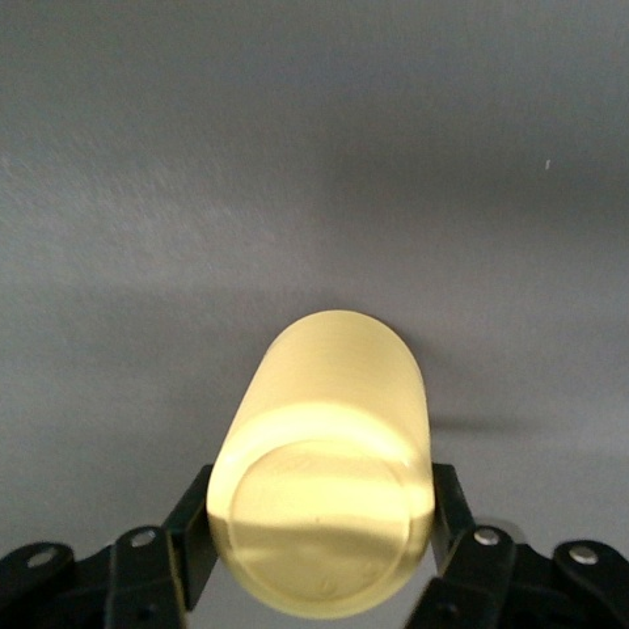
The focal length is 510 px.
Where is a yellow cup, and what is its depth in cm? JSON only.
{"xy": [323, 494], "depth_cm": 12.5}
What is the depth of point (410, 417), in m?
0.143
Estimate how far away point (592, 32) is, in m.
0.198
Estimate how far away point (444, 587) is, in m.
0.090
